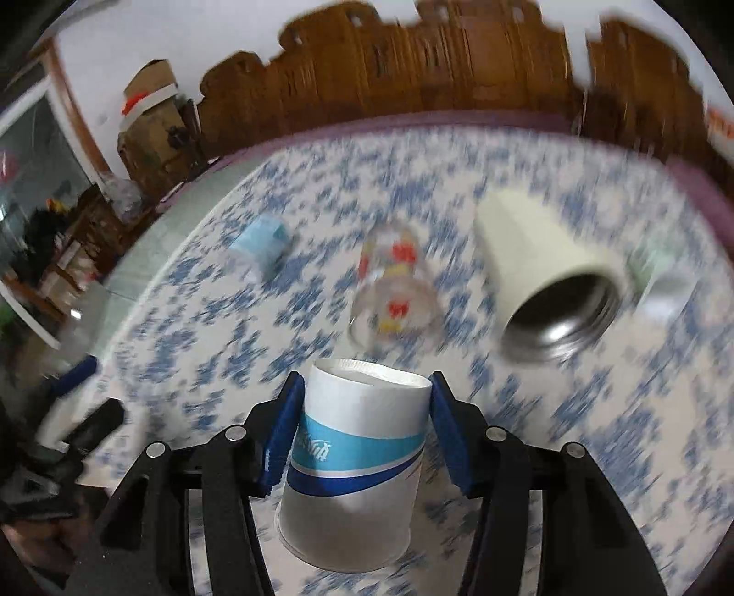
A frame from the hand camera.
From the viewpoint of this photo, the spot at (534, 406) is 16.1 centimetres away.
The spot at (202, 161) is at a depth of 149.2 centimetres.
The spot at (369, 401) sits 9.1 centimetres from the camera.
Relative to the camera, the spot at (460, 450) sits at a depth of 7.4 centimetres.
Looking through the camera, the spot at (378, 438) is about 9.1 centimetres away.
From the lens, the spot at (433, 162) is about 40.9 centimetres away.
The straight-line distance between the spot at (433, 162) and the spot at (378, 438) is 44.1 centimetres.
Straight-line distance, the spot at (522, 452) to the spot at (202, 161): 210.8 centimetres.
